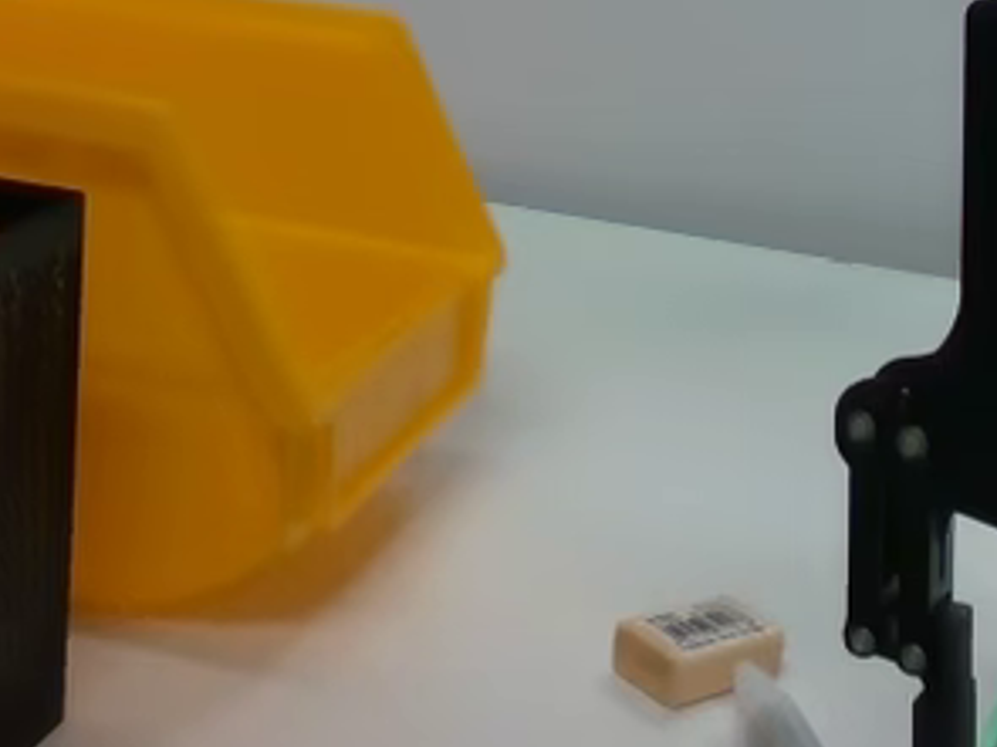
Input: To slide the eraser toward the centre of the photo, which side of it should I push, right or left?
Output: right
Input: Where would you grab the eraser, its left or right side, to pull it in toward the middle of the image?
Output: left
